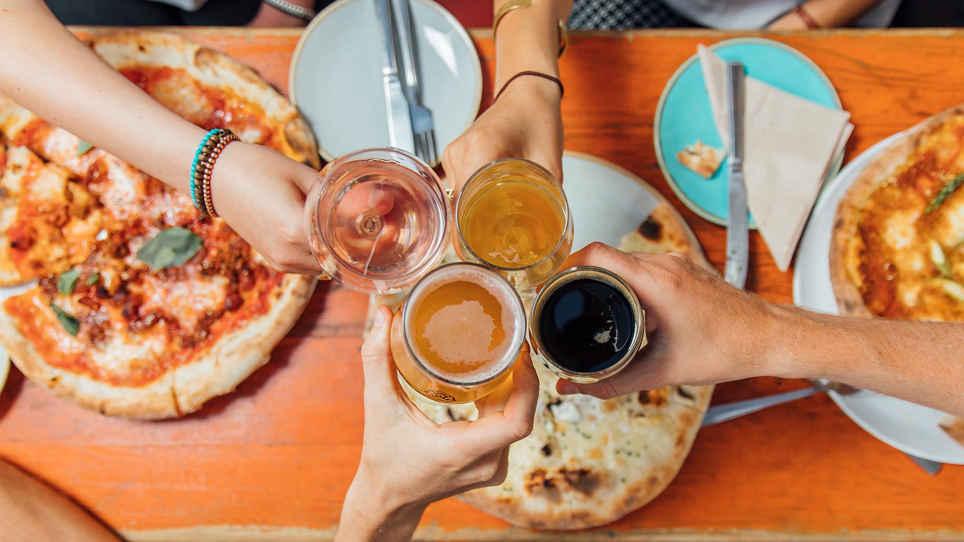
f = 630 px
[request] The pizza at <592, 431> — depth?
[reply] 21 inches.
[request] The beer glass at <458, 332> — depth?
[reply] 14 inches.
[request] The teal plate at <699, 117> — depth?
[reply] 22 inches.
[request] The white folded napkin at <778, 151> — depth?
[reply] 22 inches.
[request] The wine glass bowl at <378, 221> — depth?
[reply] 16 inches.
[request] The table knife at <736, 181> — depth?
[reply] 22 inches.
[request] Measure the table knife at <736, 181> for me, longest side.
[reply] Somewhere around 8 inches.
